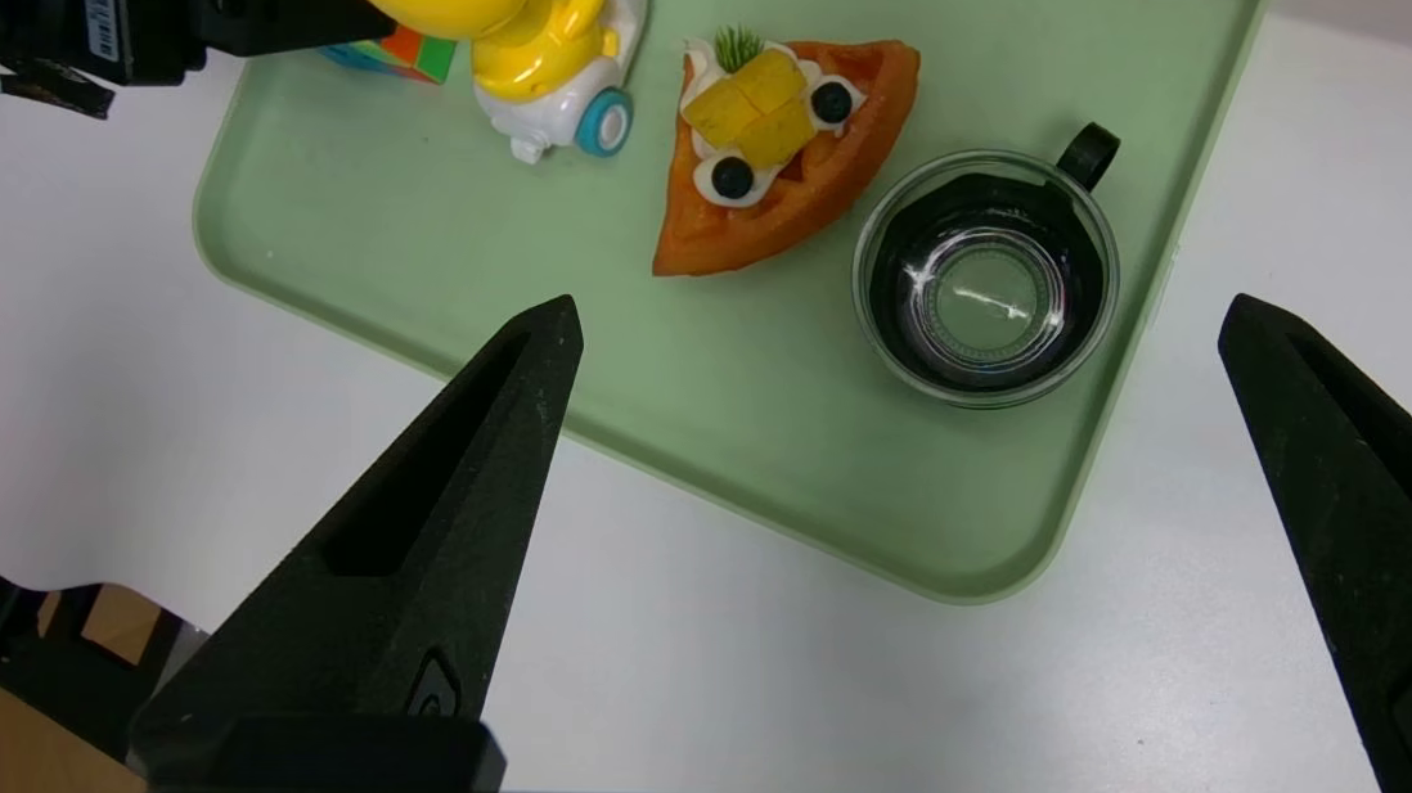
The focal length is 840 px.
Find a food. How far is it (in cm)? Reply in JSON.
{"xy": [794, 113], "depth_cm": 25.7}
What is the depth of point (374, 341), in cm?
34.4
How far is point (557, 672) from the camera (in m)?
0.315
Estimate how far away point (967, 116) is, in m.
0.299
